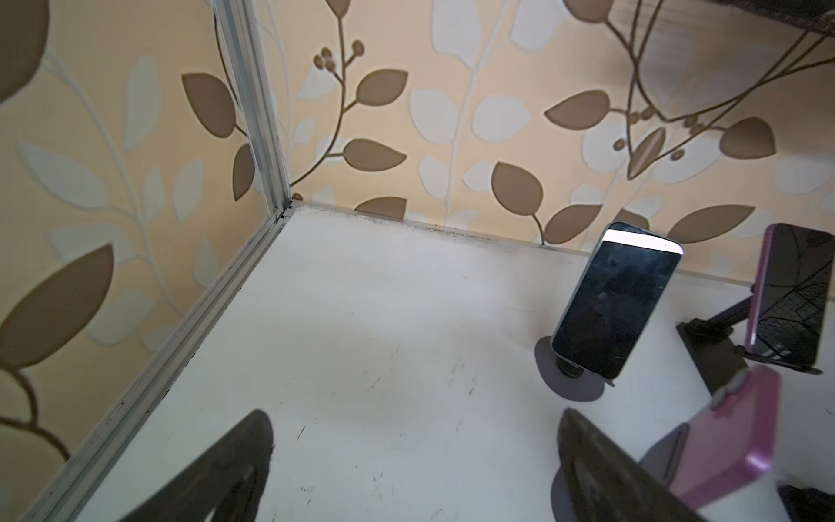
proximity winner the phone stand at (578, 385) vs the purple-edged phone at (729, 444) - the purple-edged phone
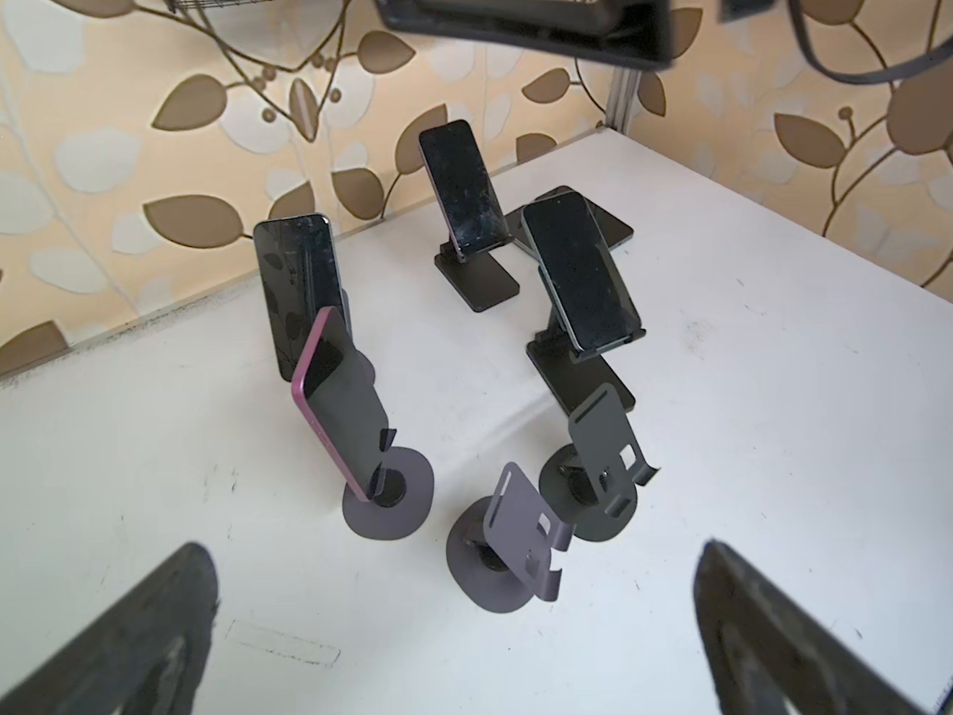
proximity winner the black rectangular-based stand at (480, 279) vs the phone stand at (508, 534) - the phone stand
